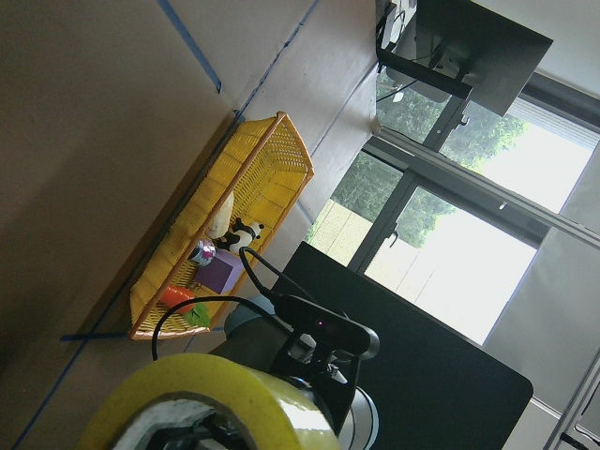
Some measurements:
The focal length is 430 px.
<question>Which of the point at (530, 37) and the point at (41, 279) is at the front, depth-wise? Reply in plain English.</question>
<answer>That's the point at (41, 279).</answer>
<question>Which of the point at (197, 329) and the point at (322, 153) is at the front, depth-wise? Reply in plain English.</question>
<answer>That's the point at (197, 329).</answer>
<question>Which of the point at (175, 117) and the point at (522, 73) is at the front, depth-wise? Reply in plain English.</question>
<answer>That's the point at (175, 117).</answer>
<question>I'm wondering how far the point at (522, 73) is from the point at (7, 91). Round it. Reply in plain English.</question>
<answer>About 1.07 meters.</answer>
<question>Length of the straight line joining the point at (530, 37) and the point at (41, 279)? Round it. Reply in plain English.</question>
<answer>It comes to 1.00 meters.</answer>
<question>Compute the depth of the point at (7, 91) in camera coordinates. Round it. Reply in plain English.</question>
<answer>Estimated at 0.34 meters.</answer>
